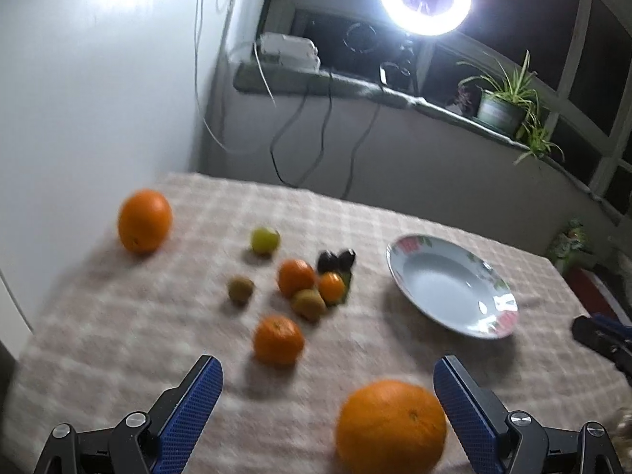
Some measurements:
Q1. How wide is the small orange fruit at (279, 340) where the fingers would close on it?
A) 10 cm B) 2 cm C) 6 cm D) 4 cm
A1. D)

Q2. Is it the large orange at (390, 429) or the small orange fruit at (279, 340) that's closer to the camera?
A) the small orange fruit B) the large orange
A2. B)

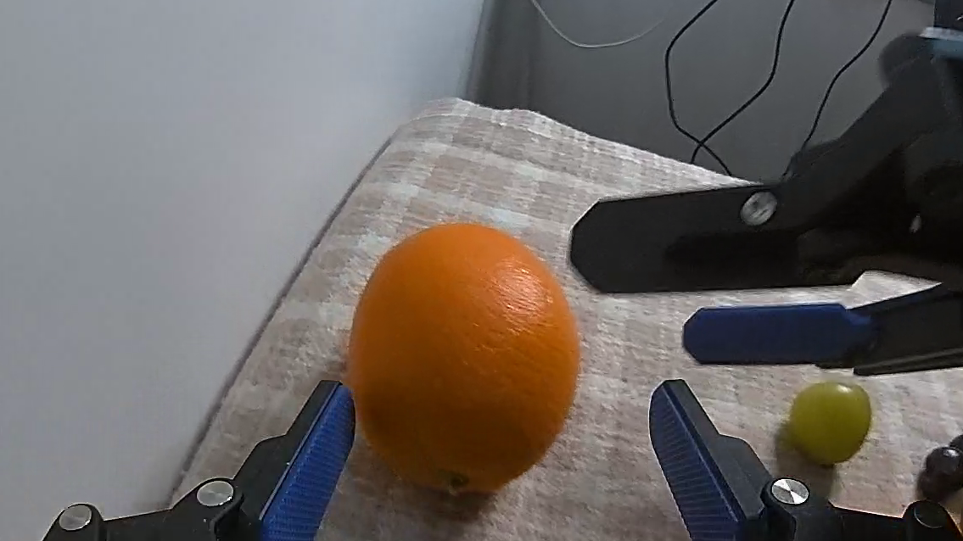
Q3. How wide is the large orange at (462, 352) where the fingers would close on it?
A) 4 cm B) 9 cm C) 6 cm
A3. C)

